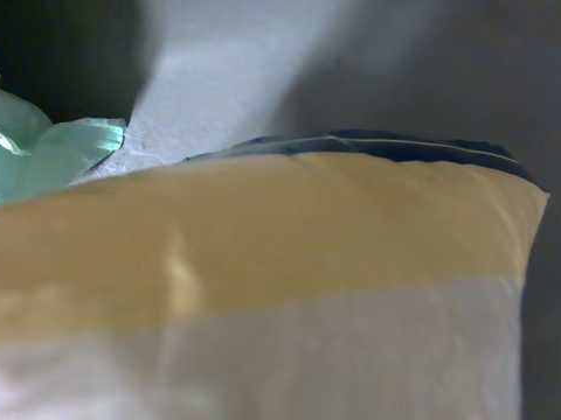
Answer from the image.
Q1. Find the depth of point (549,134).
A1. about 13.7 centimeters

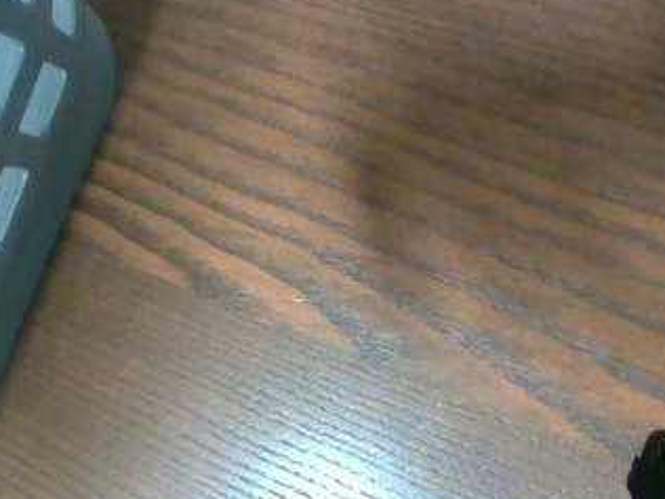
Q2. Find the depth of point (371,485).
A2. about 21.3 centimeters

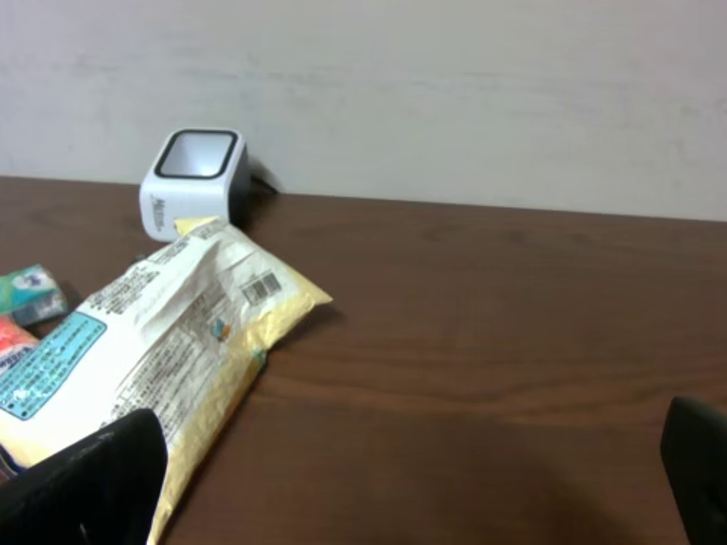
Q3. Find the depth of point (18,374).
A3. about 26.4 centimeters

